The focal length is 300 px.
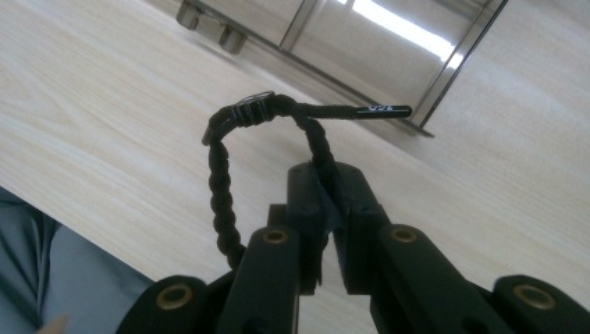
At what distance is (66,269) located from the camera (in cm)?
23.3

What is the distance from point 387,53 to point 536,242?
0.12 meters

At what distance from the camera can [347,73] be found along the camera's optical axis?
0.15 meters

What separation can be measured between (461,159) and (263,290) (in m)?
0.14

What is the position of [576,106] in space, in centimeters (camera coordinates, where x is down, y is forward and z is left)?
(-2.9, 14.3, -13.5)

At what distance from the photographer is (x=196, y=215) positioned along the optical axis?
0.574ft

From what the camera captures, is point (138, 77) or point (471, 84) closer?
point (471, 84)

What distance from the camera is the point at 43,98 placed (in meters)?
0.18

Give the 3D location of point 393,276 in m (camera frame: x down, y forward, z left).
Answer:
(0.022, 0.062, -0.021)

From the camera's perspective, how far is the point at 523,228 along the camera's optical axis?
6.03 inches

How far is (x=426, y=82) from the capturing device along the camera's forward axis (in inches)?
5.93

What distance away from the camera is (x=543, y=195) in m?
0.15

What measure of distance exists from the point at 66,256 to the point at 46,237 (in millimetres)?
58

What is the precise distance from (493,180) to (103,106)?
21.7 centimetres

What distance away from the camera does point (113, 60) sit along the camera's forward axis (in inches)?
6.73

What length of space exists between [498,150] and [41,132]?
259mm

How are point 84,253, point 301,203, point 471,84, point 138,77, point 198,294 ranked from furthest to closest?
point 84,253
point 138,77
point 471,84
point 301,203
point 198,294

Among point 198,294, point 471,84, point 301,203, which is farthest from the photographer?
point 471,84

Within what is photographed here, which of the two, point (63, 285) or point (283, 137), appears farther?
point (63, 285)

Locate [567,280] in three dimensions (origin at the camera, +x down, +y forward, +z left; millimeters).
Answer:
(57, 153, -140)

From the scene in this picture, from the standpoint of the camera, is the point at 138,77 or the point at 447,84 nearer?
the point at 447,84

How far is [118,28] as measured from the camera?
0.552ft

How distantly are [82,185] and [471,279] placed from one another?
229 mm
